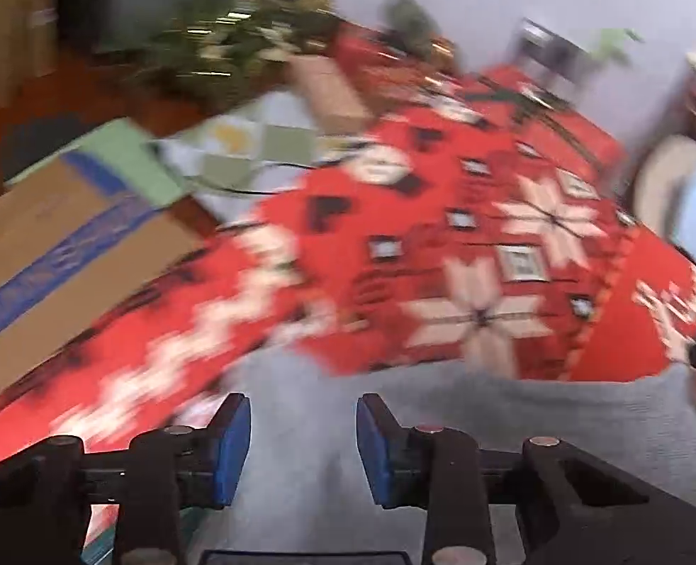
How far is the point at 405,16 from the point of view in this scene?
1.201 m

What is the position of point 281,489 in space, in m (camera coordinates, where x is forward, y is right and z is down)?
(0.218, -0.028, 0.091)

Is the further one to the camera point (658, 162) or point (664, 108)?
point (664, 108)

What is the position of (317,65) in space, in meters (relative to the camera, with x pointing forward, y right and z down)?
(1.277, -0.072, -0.561)

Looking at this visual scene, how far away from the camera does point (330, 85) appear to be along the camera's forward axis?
1.242 m

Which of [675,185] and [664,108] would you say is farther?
[664,108]

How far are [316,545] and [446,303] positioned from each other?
0.160 metres

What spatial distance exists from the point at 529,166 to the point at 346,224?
183mm

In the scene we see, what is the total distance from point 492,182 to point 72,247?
753 millimetres

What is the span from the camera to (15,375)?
26.91 inches

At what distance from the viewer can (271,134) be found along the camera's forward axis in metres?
1.140

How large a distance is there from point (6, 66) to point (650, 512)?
4.684 ft

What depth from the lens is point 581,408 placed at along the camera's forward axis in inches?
10.87

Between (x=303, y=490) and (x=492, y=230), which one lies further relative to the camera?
(x=492, y=230)

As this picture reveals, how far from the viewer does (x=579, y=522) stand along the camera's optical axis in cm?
6.5

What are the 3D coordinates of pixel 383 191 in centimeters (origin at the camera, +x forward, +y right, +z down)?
(35.8, 2.5, -6.2)

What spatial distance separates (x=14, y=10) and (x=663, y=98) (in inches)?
61.24

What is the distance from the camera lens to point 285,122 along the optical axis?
1.180 m

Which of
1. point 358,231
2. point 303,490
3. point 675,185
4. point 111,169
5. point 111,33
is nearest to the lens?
point 303,490

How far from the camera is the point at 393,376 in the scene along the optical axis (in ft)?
0.879

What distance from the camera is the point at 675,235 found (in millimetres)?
485

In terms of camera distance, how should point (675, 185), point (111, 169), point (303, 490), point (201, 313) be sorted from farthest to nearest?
point (111, 169) > point (675, 185) > point (201, 313) > point (303, 490)

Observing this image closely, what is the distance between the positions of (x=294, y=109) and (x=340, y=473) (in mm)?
1117
